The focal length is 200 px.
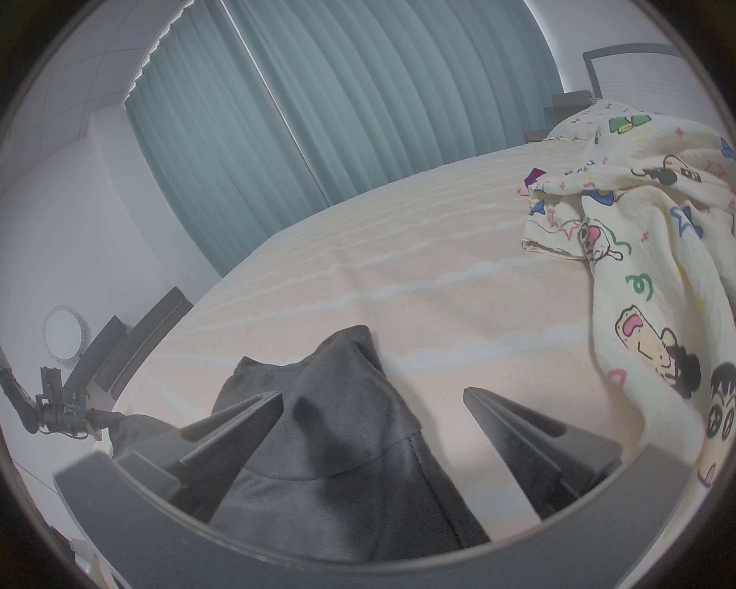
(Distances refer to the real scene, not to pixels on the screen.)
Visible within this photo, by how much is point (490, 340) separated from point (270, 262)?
555 millimetres

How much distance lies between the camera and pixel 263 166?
1.208 meters

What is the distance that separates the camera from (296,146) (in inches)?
43.13

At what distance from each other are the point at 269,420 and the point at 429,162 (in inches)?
53.89

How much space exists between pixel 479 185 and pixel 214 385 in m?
0.543

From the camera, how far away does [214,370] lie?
20.6cm

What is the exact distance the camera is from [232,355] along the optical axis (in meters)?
0.216

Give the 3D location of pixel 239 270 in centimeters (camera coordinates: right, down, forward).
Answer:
(-49.3, -9.1, 68.2)

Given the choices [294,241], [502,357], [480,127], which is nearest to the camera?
[502,357]

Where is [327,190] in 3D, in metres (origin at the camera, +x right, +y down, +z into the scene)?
(-0.279, -0.723, 1.271)

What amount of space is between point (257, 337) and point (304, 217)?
1.418 meters

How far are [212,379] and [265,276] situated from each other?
27.5cm

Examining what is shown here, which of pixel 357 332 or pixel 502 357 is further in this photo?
pixel 357 332

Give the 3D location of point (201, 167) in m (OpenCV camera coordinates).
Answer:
(-1.409, -1.075, 1.188)

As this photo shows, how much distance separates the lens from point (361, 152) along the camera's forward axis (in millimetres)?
1076

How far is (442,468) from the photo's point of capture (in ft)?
0.221

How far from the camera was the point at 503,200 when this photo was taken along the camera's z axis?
9.59 inches

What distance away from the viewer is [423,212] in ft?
1.069

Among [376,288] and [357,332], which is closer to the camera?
[357,332]

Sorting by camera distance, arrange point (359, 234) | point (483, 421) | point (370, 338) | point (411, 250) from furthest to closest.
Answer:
point (359, 234) > point (411, 250) > point (370, 338) > point (483, 421)

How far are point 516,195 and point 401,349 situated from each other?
0.300 m

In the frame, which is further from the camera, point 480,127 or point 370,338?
point 480,127

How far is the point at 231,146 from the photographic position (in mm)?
1099
